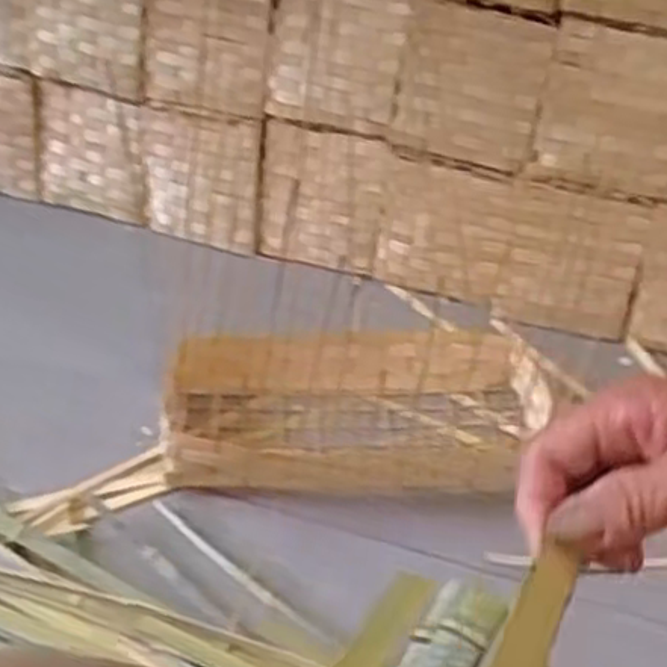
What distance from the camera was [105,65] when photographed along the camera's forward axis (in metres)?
1.528

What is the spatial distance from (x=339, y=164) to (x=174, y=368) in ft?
1.300

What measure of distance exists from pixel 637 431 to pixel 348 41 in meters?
1.088

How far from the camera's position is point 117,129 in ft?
5.157

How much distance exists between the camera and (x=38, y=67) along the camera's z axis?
5.106 ft

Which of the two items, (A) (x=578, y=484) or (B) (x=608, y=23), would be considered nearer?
(A) (x=578, y=484)

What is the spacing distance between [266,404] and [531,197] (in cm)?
45.5

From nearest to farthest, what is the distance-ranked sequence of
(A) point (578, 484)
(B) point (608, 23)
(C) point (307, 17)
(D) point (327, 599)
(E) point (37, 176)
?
(A) point (578, 484) < (D) point (327, 599) < (B) point (608, 23) < (C) point (307, 17) < (E) point (37, 176)

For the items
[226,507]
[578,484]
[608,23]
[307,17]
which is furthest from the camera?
[307,17]

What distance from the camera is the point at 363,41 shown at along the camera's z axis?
1361mm

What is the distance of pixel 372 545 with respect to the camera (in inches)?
41.09

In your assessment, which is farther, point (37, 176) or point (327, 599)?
point (37, 176)

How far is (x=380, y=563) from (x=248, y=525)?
0.145 m

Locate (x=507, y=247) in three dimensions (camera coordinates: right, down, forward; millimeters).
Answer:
(241, -119, 1384)

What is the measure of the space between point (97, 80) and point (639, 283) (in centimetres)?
86.7

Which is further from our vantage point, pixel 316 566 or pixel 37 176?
pixel 37 176

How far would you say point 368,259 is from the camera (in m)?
1.480

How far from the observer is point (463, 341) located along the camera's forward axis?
50.45 inches

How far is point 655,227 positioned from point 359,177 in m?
0.415

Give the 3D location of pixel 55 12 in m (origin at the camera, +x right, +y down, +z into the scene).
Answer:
(-0.433, -0.498, 1.529)

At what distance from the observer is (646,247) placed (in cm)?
129.4

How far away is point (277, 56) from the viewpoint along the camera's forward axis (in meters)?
1.423

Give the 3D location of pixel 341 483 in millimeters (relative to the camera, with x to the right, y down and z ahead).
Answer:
(8, 161, 1093)
